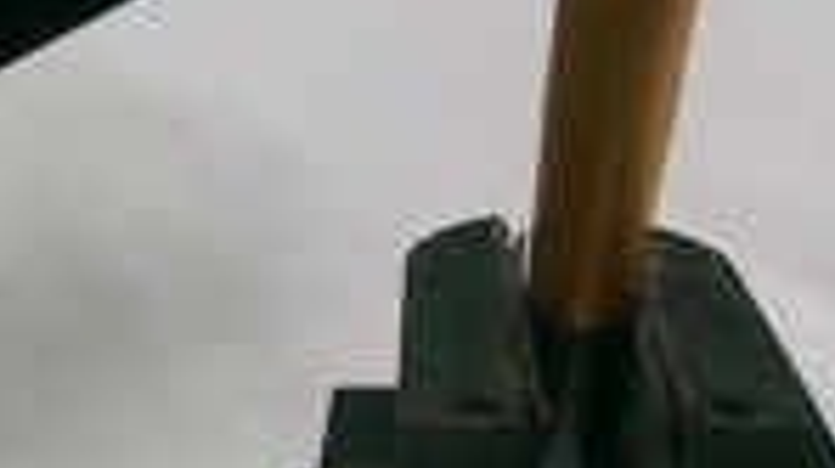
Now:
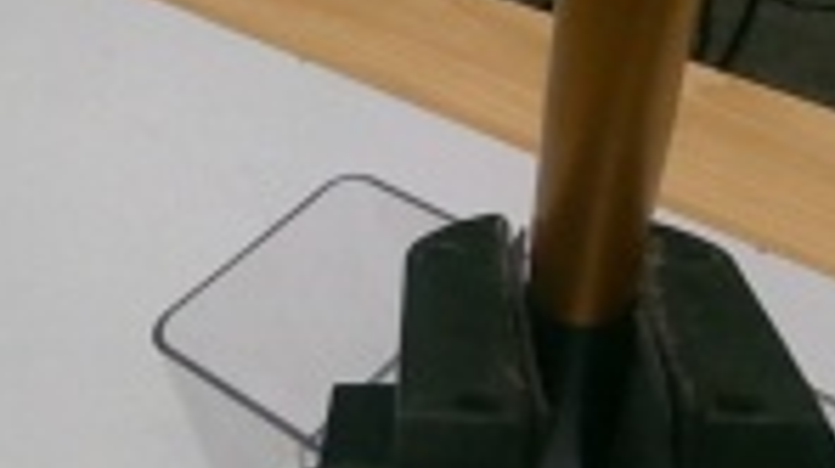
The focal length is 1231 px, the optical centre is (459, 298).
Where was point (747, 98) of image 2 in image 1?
out of view
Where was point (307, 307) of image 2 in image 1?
out of view
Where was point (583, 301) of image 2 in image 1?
on the gripper
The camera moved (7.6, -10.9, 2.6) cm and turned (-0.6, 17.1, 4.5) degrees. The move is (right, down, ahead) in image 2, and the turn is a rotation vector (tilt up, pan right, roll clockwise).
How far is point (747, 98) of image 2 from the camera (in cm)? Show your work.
Same point in image 1: out of view, so can't triangulate
Depth by eye: about 46.9 cm
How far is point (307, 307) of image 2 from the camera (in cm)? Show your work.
Same point in image 1: out of view, so can't triangulate
Depth by eye: about 26.9 cm
